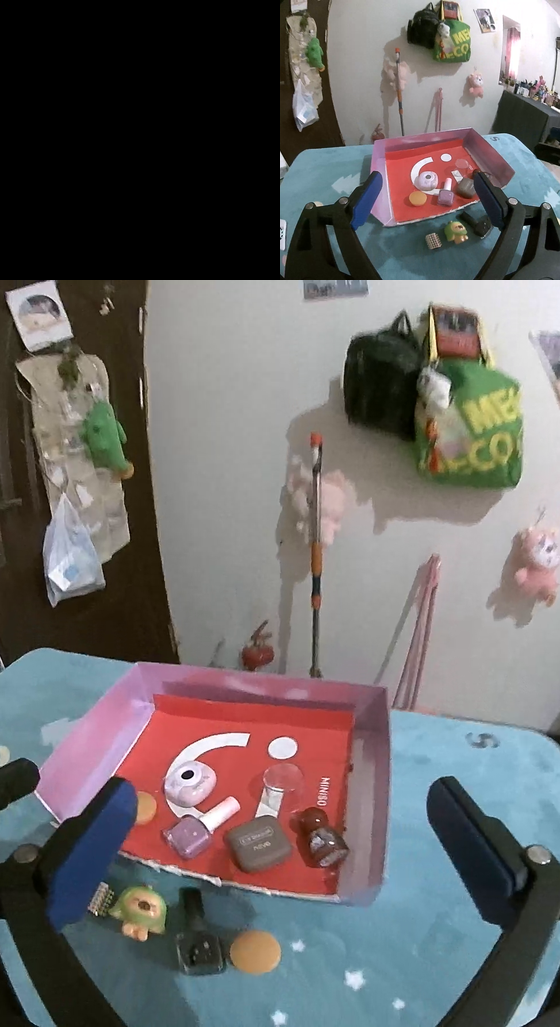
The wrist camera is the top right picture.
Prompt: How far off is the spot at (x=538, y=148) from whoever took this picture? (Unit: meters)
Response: 0.101 m

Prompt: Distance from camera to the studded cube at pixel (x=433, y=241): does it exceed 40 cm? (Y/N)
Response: N

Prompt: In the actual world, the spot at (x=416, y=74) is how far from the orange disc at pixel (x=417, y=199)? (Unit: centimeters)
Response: 107.3 cm

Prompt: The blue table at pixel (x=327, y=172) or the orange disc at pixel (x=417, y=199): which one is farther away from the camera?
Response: The blue table

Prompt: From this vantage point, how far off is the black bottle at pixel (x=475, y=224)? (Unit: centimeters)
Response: 20.7 cm

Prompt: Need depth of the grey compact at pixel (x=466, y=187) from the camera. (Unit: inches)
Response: 11.1 in

